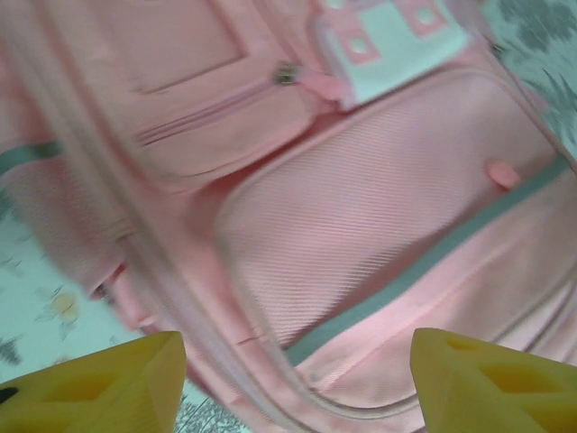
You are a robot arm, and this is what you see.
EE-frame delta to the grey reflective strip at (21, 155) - Left by 0.147 meters / up by 0.020 meters / forward by 0.111 meters.
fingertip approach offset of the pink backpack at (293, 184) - 0.121 meters.
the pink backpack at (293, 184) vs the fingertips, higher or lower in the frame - Higher.
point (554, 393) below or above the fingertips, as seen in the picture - Below.
